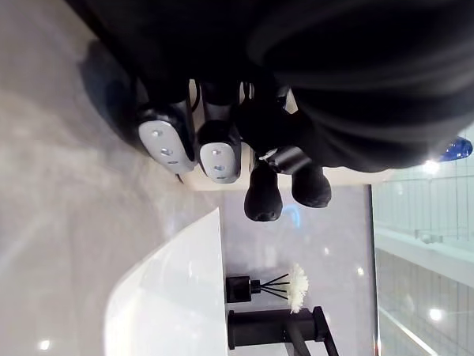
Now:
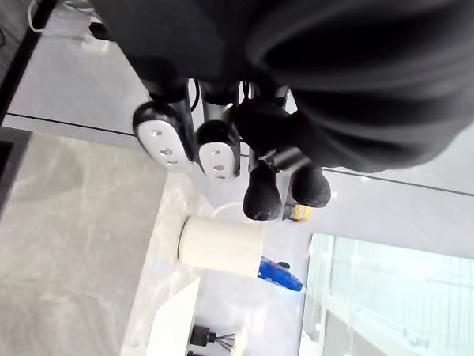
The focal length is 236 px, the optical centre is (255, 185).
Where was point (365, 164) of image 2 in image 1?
on the gripper
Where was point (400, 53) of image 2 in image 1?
on the gripper
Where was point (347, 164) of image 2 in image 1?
on the gripper
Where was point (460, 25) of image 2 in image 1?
on the gripper
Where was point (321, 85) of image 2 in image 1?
on the gripper
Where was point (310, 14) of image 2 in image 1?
on the gripper
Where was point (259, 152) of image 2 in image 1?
on the gripper
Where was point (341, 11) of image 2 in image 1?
on the gripper
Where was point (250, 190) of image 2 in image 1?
on the gripper
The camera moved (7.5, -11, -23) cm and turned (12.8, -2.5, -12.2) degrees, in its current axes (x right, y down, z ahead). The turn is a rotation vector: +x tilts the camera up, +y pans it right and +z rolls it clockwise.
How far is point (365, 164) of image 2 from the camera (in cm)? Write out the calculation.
In image 1: it moves with the camera, so can't triangulate
Estimated depth ~ 7.2 cm
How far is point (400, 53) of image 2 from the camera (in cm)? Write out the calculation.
In image 1: it moves with the camera, so can't triangulate
Estimated depth ~ 4.3 cm
